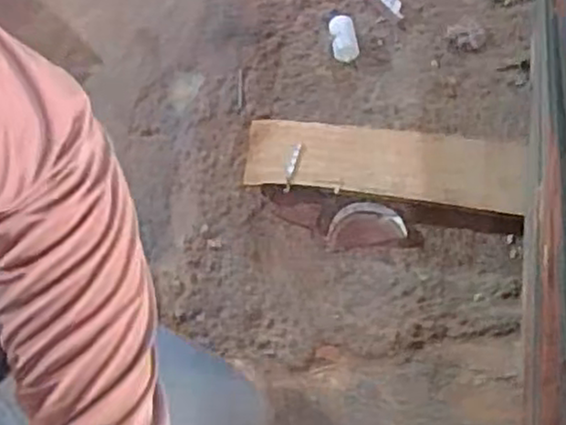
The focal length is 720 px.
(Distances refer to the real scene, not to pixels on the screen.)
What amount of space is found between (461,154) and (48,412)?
1.14m

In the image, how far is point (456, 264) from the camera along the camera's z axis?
1348mm

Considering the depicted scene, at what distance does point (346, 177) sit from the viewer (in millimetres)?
1364

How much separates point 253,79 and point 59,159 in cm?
122.6

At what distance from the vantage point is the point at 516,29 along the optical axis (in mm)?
1541

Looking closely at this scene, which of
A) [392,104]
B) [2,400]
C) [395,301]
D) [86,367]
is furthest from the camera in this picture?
[392,104]

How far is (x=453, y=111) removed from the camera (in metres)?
1.47

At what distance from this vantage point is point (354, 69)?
1514mm

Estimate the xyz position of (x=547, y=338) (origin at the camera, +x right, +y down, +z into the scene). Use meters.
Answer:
(0.407, 0.194, 1.062)

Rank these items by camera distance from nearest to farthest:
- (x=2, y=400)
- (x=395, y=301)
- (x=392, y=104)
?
(x=2, y=400)
(x=395, y=301)
(x=392, y=104)

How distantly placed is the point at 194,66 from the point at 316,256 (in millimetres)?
506

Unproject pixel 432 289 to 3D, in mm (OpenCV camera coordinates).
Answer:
(285, 146, 1340)

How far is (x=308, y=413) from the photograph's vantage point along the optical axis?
1.29 metres

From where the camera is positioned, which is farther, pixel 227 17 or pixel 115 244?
pixel 227 17

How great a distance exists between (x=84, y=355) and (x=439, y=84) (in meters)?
1.26

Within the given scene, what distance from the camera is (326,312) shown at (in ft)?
4.35

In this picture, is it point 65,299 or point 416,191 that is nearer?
point 65,299

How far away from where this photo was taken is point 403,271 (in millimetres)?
1346

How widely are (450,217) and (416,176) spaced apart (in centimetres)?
10.2

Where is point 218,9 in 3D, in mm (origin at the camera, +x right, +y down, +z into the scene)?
(-135, -438, 1586)

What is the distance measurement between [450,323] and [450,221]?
19.4 cm

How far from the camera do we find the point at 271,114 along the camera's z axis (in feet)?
4.81

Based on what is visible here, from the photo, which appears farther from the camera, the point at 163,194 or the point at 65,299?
the point at 163,194
